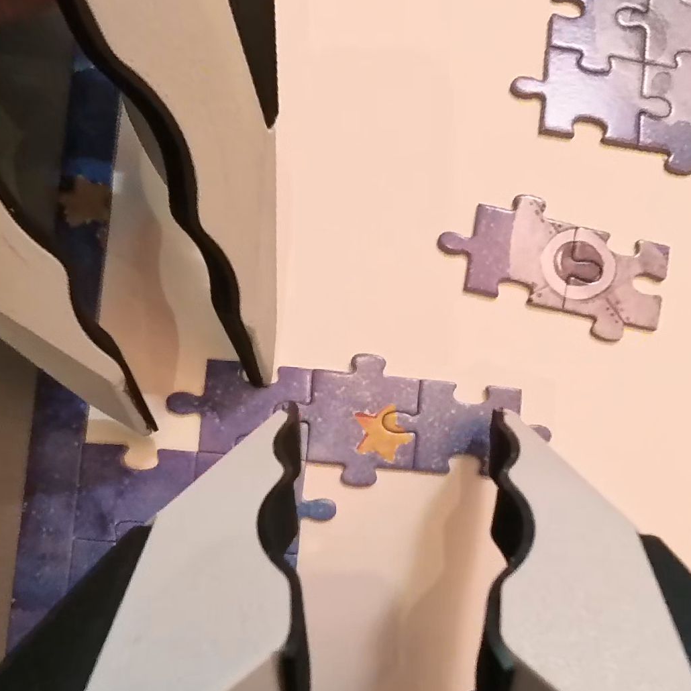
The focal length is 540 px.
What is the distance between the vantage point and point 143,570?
8.0 centimetres

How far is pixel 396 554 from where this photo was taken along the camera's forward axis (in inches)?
5.93

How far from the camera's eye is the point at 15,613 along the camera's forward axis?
14.8 centimetres

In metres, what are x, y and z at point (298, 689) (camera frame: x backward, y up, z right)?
(-0.067, -0.048, -0.007)

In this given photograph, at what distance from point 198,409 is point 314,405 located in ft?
0.11

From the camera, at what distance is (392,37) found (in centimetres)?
19.1

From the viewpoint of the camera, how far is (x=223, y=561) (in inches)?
3.20

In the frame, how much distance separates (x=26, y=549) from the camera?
0.499 feet

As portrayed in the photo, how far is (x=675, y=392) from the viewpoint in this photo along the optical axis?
0.536 feet

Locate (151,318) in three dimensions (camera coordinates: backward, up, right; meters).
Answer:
(-0.169, 0.004, -0.056)

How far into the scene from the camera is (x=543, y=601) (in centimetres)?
6.9

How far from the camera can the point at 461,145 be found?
0.18 m

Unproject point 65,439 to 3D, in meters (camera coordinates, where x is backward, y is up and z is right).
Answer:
(-0.160, -0.030, -0.079)

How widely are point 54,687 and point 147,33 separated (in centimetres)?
10.9
